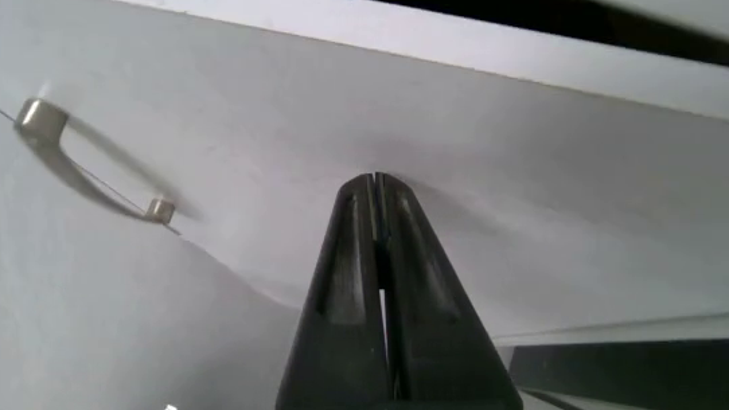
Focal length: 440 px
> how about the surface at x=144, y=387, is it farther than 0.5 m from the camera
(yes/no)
yes
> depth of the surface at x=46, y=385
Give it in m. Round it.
0.86 m
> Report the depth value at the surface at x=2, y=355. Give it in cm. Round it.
88 cm
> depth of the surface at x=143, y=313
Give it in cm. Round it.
89 cm
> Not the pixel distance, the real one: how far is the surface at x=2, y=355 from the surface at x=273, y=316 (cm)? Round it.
58 cm
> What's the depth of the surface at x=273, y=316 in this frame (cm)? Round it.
89 cm
